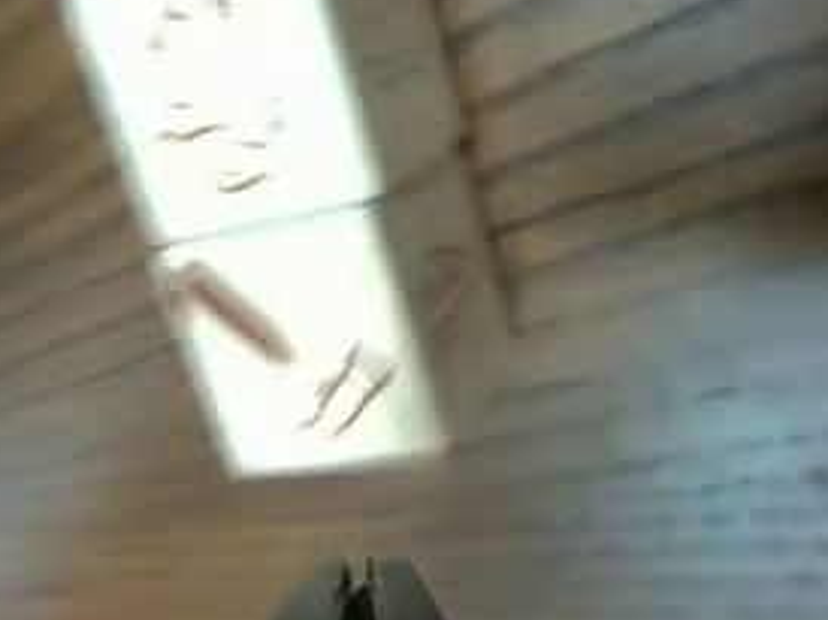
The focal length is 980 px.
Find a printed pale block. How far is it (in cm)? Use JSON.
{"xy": [258, 43], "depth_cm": 10.4}
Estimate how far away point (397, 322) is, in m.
0.109
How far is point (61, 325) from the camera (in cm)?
17.6
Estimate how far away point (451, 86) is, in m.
0.128
